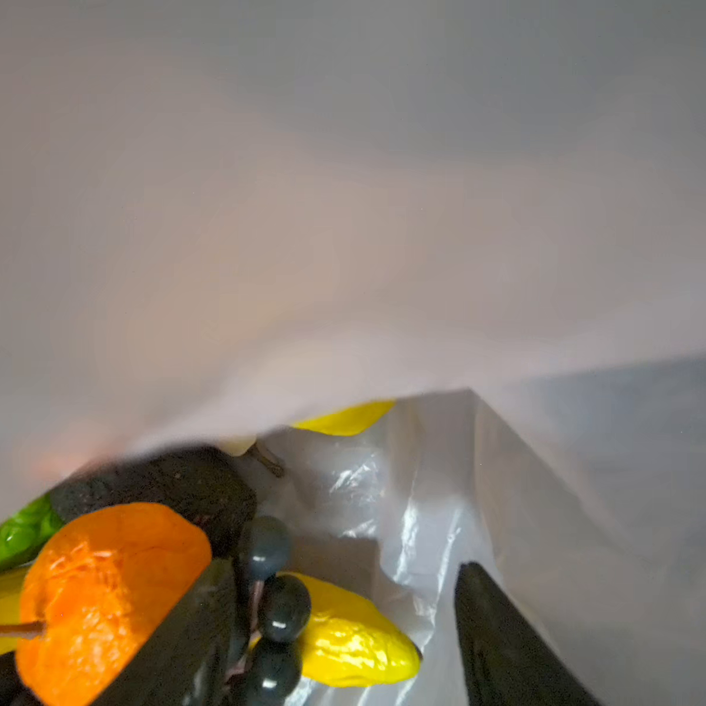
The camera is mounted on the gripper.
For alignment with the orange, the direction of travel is left.
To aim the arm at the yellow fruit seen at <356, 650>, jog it 0.5 cm to the right and 5.2 cm down.
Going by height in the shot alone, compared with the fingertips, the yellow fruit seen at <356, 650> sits lower.
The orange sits 11.2 cm from the camera.
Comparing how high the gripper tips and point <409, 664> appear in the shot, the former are higher.
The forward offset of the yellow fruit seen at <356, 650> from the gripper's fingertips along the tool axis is 1.3 cm.
